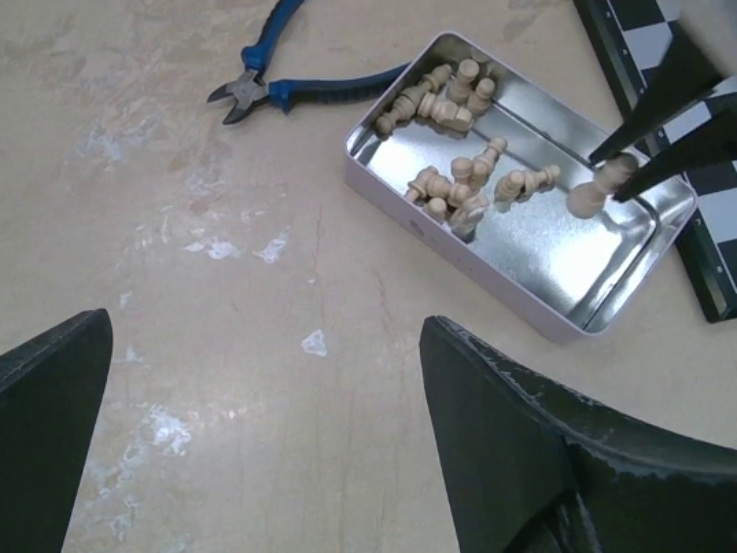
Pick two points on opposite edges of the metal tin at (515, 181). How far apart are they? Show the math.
Physical span: about 12.6 cm
Edge pixels: (454, 264), (570, 109)
Span in pixels = sqrt((570 - 454)^2 + (264 - 109)^2) = 194 px
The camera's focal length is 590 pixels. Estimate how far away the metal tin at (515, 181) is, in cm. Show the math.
Depth = focal length * physical span / span in pixels = 590 * 12.6 / 194 = 38.3 cm
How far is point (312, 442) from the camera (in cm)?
37.5
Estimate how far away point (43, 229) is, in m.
0.429
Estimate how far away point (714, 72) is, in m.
0.191
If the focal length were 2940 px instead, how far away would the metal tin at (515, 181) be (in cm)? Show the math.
Depth = focal length * physical span / span in pixels = 2940 * 12.6 / 194 = 190.9 cm
